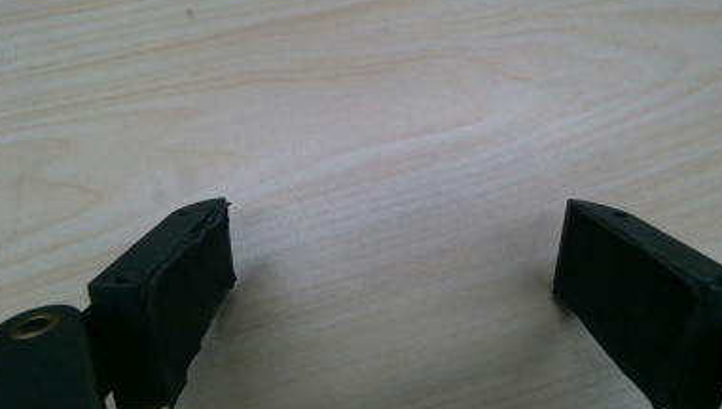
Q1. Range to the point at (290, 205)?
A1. 0.115 metres

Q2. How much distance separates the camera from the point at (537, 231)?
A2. 0.110 metres

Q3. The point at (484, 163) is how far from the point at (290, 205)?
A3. 0.057 metres

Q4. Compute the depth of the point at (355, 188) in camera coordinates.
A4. 0.117 metres

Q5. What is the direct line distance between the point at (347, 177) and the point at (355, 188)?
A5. 0.004 metres

